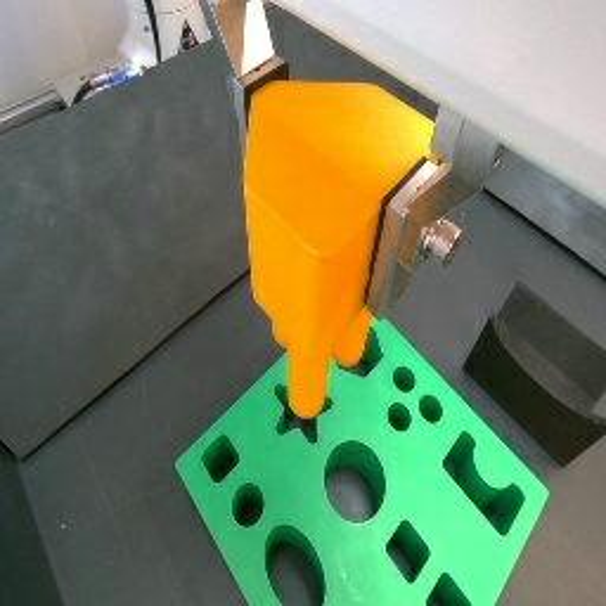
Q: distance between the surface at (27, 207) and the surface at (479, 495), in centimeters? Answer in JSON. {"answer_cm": 46.9}
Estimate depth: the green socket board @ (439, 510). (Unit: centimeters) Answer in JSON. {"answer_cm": 30.9}
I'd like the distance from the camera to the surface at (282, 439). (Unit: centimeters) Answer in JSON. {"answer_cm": 33.7}
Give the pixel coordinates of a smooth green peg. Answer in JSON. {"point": null}
